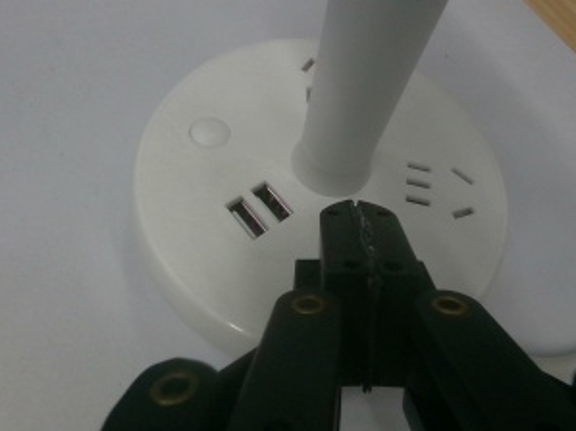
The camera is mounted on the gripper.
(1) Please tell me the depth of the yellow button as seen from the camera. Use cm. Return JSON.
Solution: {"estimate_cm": null}
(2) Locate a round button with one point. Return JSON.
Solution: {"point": [209, 133]}
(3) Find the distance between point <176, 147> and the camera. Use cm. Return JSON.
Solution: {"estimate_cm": 12.6}
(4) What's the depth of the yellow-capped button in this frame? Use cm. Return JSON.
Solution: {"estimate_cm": null}
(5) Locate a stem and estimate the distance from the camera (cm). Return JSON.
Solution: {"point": [366, 81], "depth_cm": 7.6}
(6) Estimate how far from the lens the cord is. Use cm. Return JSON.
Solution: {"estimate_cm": null}
